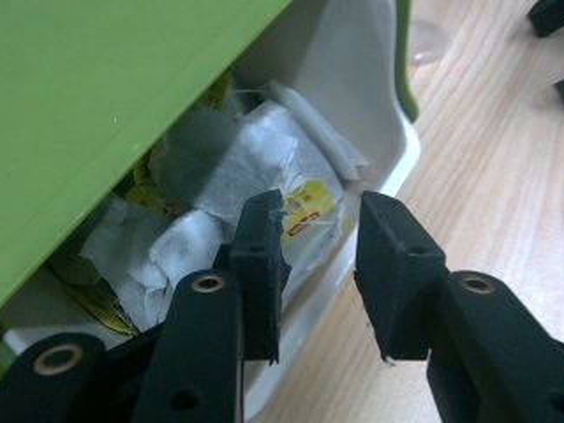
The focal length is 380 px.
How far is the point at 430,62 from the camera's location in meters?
0.257

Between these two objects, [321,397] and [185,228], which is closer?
[185,228]

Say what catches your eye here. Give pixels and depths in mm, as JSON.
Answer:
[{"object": "white box", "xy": [335, 60], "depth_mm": 146}, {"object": "yellow label", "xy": [305, 207], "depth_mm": 143}, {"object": "green lid", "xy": [44, 106], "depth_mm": 98}]

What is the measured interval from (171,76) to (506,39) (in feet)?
0.842

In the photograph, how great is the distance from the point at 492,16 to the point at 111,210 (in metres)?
0.284

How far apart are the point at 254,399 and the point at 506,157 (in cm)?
19.1

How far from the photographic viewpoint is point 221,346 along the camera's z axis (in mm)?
57

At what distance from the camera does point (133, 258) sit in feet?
0.482

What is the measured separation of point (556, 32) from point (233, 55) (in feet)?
0.877

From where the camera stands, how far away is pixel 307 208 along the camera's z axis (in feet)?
0.469

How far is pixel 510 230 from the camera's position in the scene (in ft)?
0.643

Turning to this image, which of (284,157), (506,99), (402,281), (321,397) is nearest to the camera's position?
(402,281)

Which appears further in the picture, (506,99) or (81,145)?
(506,99)

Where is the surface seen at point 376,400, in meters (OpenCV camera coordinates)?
(0.042, 0.084, 0.168)

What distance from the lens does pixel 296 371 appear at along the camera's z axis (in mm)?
179

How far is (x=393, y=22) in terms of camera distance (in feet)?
0.403

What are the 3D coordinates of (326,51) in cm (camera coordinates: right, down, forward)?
(1.7, -6.1, 14.5)

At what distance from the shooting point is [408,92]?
0.147 m
